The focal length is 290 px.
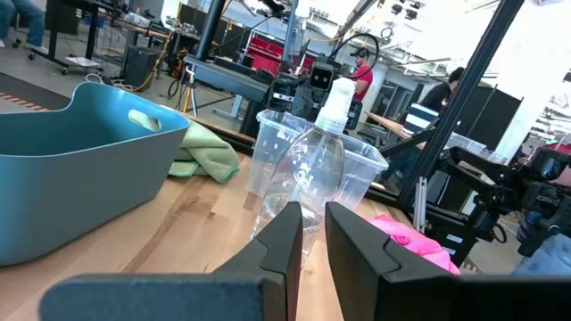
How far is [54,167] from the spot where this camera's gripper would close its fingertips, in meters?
0.227

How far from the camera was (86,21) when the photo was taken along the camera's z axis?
15.083 feet

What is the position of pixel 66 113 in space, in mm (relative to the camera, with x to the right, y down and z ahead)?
(-321, -72, 414)

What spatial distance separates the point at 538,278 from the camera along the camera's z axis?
35 millimetres

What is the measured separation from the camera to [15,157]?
202 millimetres

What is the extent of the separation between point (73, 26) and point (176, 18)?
5.135 feet

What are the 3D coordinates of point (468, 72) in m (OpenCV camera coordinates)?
(0.430, -0.216, 0.681)

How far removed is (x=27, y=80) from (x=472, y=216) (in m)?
4.110

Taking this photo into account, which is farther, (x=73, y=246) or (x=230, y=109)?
(x=230, y=109)

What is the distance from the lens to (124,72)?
430.0 cm

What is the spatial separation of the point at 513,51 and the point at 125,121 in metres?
4.914

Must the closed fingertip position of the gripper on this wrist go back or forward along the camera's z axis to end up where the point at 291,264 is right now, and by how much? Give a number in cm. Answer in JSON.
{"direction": "back", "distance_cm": 4.4}

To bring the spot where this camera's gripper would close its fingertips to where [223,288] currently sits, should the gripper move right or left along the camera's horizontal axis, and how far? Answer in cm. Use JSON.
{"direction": "left", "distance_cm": 1.8}

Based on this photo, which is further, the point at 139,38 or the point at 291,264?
the point at 139,38

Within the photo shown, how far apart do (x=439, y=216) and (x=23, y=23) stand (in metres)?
5.549

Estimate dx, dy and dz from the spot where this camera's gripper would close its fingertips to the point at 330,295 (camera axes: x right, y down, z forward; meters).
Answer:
(0.045, 0.151, 0.261)

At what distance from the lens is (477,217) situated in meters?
0.819

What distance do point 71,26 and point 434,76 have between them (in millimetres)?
5753

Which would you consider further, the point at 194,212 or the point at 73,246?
the point at 194,212

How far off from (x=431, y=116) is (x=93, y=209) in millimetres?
2628

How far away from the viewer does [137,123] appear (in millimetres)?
453

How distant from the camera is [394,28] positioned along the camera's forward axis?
502.9cm

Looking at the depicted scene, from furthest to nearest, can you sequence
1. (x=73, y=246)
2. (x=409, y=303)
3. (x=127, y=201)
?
1. (x=127, y=201)
2. (x=73, y=246)
3. (x=409, y=303)

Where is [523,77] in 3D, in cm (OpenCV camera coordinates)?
(312.0, -114.2, 378.9)

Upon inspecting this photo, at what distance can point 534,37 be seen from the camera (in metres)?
3.714

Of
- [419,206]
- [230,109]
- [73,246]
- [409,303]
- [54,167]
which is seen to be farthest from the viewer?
[230,109]

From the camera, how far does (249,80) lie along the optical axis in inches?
43.52
